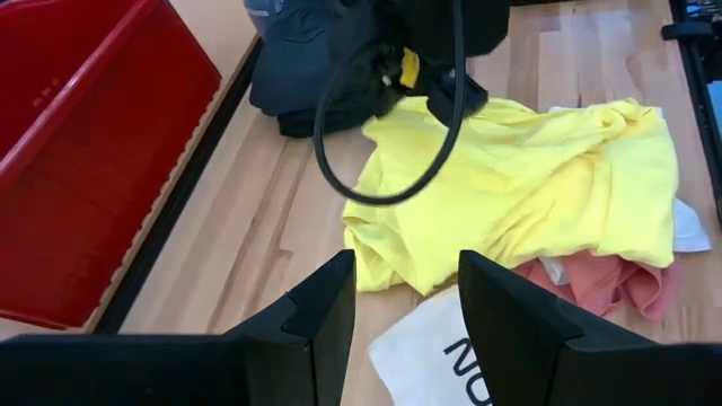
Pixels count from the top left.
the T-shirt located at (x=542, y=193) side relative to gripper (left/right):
right
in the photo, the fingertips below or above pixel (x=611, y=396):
above
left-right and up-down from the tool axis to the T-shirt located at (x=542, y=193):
right 177 mm, down 62 mm
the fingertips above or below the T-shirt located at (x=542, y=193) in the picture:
below
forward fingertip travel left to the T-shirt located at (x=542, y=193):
270 mm
